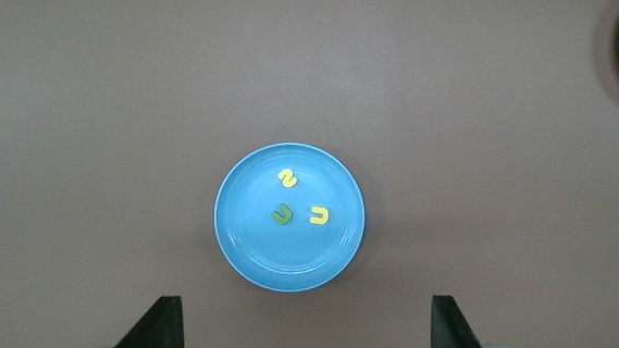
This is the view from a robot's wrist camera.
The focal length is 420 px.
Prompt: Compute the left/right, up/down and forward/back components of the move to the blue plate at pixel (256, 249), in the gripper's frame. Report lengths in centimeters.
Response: Left 10 cm, down 11 cm, forward 40 cm.

